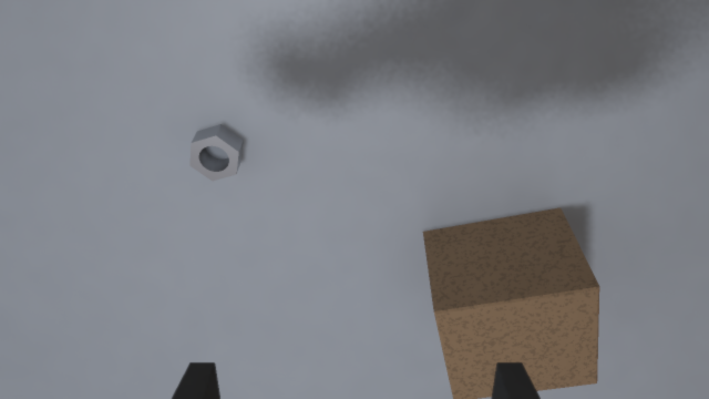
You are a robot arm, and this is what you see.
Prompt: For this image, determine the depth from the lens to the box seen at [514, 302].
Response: 210 mm

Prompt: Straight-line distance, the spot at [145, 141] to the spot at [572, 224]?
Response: 194 mm

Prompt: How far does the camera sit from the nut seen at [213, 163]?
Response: 232 mm

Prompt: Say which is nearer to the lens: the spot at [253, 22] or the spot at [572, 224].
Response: The spot at [253, 22]

